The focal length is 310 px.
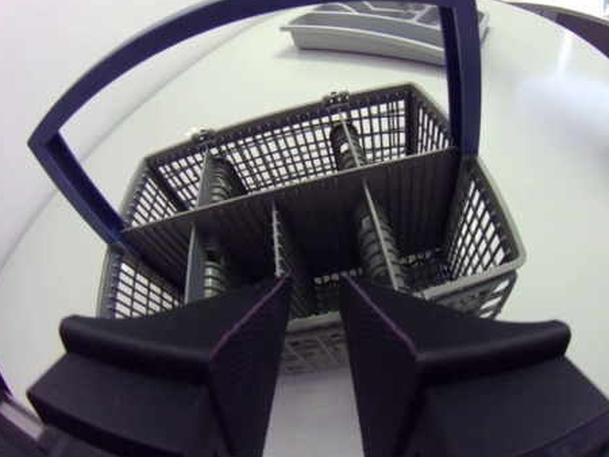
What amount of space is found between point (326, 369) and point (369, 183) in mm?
137

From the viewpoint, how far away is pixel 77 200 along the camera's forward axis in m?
0.134

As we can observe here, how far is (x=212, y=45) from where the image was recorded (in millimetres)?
677

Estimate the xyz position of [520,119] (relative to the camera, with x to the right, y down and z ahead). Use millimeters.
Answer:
(273, -133, 299)

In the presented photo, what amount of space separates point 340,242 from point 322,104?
96 millimetres

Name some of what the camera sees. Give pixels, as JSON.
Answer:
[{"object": "dark mesh cutlery basket", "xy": [301, 227]}]

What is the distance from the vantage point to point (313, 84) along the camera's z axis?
436 millimetres

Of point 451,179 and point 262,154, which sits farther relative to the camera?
point 262,154

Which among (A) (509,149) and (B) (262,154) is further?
(A) (509,149)

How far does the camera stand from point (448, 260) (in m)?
0.206

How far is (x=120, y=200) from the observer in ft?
1.301

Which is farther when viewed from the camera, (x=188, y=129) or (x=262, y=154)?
(x=188, y=129)

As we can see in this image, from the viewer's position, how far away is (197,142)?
212 mm

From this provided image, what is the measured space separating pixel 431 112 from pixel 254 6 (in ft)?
0.453

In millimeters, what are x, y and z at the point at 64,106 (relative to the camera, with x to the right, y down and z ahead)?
(-107, -51, 96)

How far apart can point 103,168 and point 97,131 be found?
0.148 m

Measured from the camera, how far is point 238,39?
668mm

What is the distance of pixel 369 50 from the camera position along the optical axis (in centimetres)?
44.8
